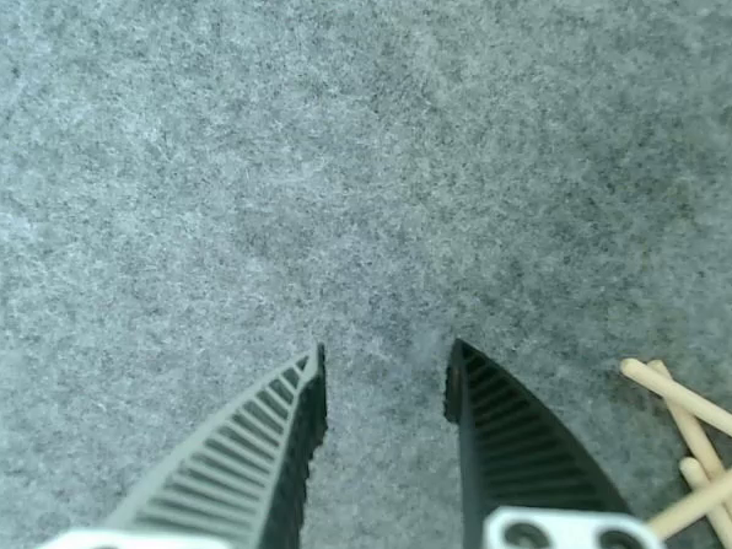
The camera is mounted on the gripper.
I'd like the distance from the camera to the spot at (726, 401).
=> 16.6 centimeters
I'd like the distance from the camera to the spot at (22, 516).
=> 16.2 centimeters
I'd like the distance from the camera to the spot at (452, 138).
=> 15.8 centimeters
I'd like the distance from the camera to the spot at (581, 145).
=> 15.9 centimeters
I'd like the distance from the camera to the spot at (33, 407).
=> 16.1 centimeters
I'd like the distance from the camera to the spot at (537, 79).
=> 15.7 centimeters
